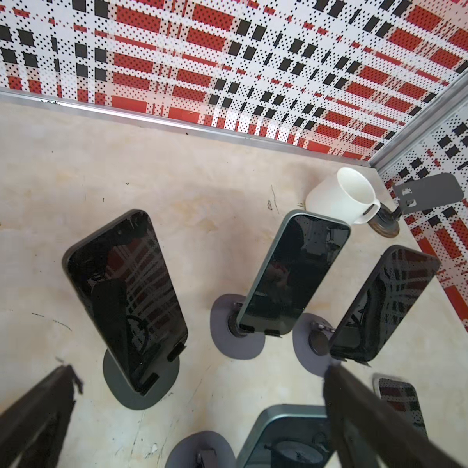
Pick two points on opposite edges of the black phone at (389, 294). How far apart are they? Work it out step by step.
Physical size ≈ 14.4 cm
Endpoints: (348, 359), (417, 251)
Apparent size = √((417 − 348)² + (359 − 251)²) = 128 px
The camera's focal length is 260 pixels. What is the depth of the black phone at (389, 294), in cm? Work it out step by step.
Depth = focal length × physical size ÷ apparent size = 260 × 14.4 ÷ 128 = 29.2 cm
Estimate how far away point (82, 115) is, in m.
0.488
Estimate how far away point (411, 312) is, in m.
0.486
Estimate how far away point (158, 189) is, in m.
0.437
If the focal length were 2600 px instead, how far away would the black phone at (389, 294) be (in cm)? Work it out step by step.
Depth = focal length × physical size ÷ apparent size = 2600 × 14.4 ÷ 128 = 292.5 cm
